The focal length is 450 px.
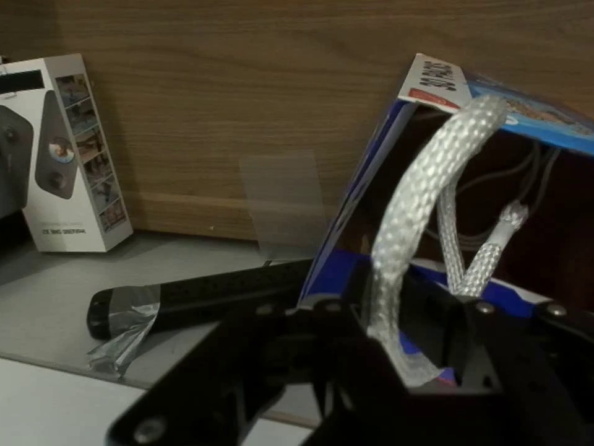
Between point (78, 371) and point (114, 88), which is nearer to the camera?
point (78, 371)

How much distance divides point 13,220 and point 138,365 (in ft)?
1.082

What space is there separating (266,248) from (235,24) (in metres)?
0.258

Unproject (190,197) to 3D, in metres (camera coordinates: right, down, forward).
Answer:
(-0.134, -0.032, 0.574)

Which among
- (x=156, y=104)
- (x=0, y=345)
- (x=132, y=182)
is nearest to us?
(x=0, y=345)

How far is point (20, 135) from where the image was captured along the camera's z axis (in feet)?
1.761

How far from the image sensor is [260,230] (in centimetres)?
56.4

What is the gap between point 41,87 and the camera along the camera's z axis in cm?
50.3

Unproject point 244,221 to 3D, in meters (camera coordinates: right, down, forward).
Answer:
(-0.065, -0.002, 0.565)

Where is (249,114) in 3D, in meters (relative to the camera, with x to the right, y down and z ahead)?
(-0.054, -0.122, 0.509)

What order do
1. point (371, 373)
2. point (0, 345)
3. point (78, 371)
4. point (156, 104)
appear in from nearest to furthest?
point (371, 373)
point (78, 371)
point (0, 345)
point (156, 104)

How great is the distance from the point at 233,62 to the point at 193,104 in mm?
71

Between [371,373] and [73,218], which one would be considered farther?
[73,218]

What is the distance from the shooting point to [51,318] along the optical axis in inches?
18.91

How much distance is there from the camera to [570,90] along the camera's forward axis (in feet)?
1.359

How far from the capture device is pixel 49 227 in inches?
23.01

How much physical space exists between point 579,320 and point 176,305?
0.382 metres

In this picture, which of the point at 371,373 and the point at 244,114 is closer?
the point at 371,373

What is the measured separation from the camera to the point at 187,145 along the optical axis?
548mm

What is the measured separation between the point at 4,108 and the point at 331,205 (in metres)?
0.394

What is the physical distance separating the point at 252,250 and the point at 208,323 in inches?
5.85

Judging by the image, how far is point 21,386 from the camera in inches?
15.37

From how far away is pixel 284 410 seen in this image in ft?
1.184
